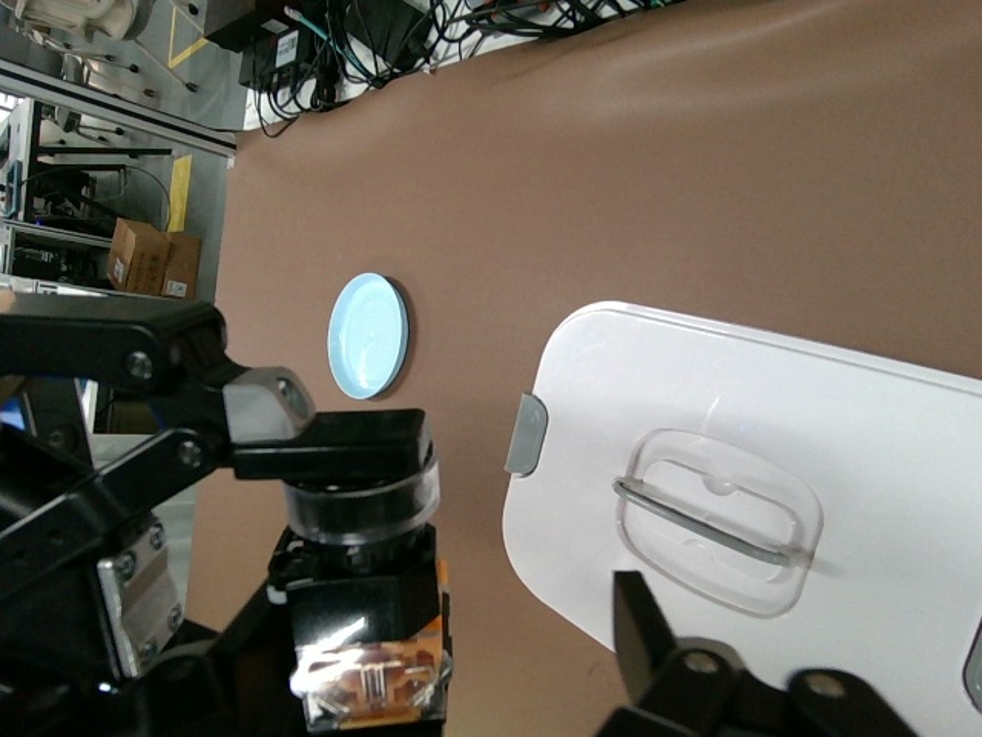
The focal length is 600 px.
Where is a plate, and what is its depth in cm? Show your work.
Pixel: (370, 321)
Endpoints: (367, 274), (367, 398)
Apparent size = 398 − 274 = 124 px
True size ≈ 18.4 cm
Depth = focal length × true size / apparent size = 600 × 18.4 / 124 = 89.0 cm
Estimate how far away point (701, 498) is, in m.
0.376
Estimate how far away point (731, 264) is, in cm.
52.7
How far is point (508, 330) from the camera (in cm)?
70.6
